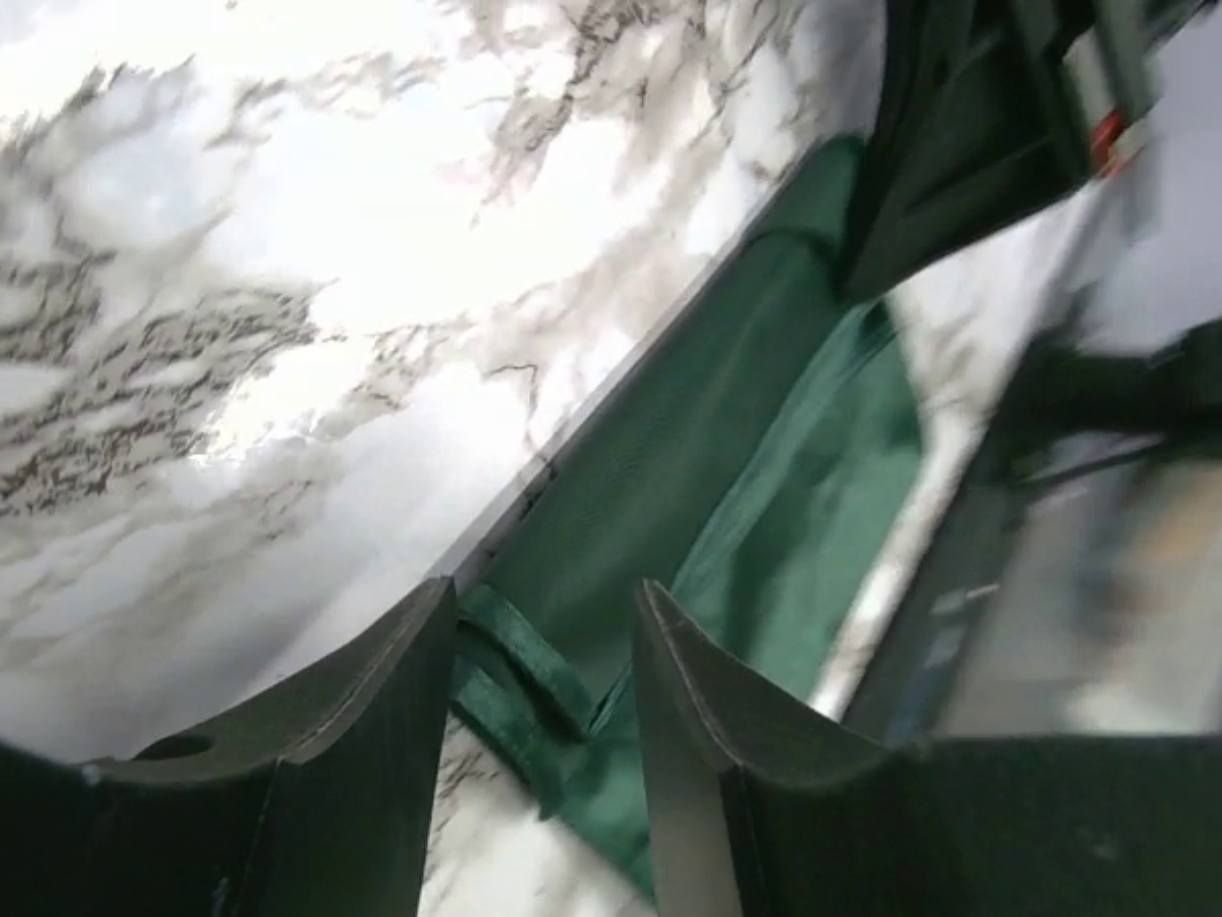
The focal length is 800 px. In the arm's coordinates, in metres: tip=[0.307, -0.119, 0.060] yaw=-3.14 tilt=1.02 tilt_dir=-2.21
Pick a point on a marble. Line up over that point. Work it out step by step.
Marble: pixel (288, 276)
Where the gripper would land: (413, 566)
Error right in the image ≈ -0.028 m
Error up in the image ≈ 0.060 m
Image right, in the arm's axes = (cos(yaw), sin(yaw)) = (cos(-3.14), sin(-3.14)) = (-1.000, -0.002)
Image up, in the arm's axes = (-sin(yaw), cos(yaw)) = (0.002, -1.000)
Move = error right × image right + error up × image up = -0.028 × (-1.000, -0.002) + 0.060 × (0.002, -1.000) = (0.028, -0.060) m
New position = tip + move = (0.307, -0.119) + (0.028, -0.060) = (0.335, -0.179) m
Distance to move = √(0.028² + (-0.060)²) = 0.066 m
Lined up before moving (within 0.02 m)? 0.066 ≥ 0.02, so no
